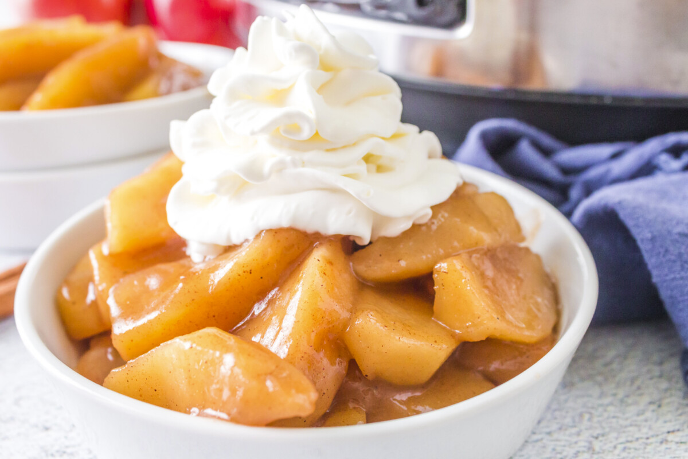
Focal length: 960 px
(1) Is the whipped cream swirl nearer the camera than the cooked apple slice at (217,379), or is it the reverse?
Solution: Weighing the whipped cream swirl against the cooked apple slice at (217,379) for camera distance, the nearer is the cooked apple slice.
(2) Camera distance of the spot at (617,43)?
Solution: The depth of the spot at (617,43) is 11.3 inches.
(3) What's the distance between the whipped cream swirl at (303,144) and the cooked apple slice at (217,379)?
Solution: The whipped cream swirl at (303,144) and the cooked apple slice at (217,379) sit about 2.5 inches from each other.
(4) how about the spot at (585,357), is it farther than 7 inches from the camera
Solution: yes
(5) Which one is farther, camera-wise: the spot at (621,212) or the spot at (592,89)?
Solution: Of the spot at (621,212) and the spot at (592,89), the one sitting further away is the spot at (592,89).
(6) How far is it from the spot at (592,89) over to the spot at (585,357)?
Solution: distance from the spot at (592,89) to the spot at (585,357) is roughly 3.4 inches
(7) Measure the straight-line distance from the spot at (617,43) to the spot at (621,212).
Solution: The estimated distance from the spot at (621,212) to the spot at (617,43) is 2.5 inches.
